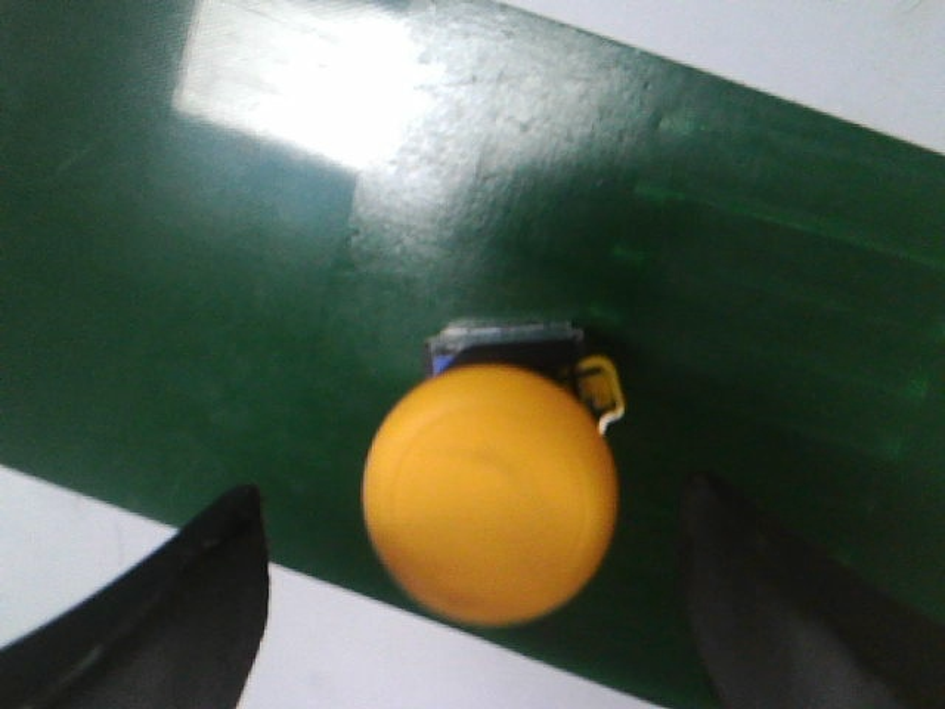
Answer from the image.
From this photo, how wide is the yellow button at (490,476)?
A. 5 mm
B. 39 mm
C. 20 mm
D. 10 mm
B.
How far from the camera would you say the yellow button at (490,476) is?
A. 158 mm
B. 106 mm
B.
